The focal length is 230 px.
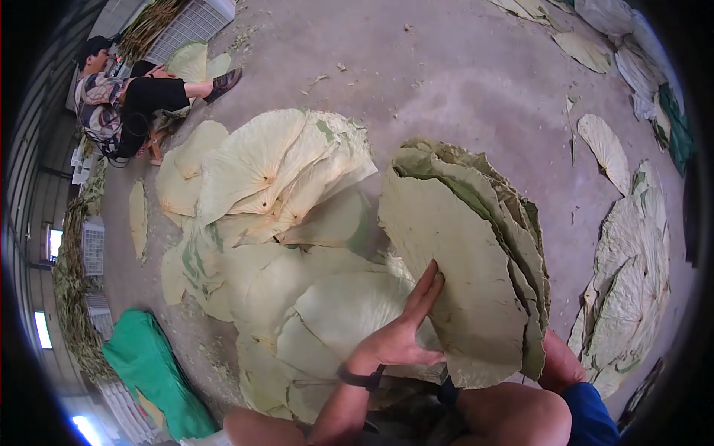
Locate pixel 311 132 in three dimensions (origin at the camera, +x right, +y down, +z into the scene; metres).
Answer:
(-0.111, -0.213, 0.582)

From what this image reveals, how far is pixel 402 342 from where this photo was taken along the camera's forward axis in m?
0.269

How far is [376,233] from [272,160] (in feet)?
1.091

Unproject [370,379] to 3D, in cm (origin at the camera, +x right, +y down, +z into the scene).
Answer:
(2.6, 25.6, 27.8)

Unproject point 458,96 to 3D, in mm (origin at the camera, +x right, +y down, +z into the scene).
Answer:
(305, -332, 550)

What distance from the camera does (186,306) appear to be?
0.813 meters

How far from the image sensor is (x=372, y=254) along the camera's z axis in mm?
557

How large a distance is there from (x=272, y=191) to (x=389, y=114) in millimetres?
384

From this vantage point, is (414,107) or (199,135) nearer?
(414,107)

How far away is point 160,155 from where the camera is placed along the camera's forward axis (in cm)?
93.6

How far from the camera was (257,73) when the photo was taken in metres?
0.788

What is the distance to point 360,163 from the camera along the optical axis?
58.0 cm

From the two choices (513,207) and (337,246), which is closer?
(513,207)

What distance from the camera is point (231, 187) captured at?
0.582 m

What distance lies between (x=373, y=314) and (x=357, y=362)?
0.237m

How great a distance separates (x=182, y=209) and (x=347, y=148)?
805mm

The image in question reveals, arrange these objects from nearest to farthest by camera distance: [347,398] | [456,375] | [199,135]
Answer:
[456,375] → [347,398] → [199,135]

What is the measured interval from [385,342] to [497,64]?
0.804 meters

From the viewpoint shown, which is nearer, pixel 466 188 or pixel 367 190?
pixel 466 188

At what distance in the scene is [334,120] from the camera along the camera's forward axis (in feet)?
2.054

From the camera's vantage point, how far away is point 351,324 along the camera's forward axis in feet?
1.614

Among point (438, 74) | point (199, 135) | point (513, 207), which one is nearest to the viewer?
point (513, 207)

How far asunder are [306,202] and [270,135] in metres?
0.242
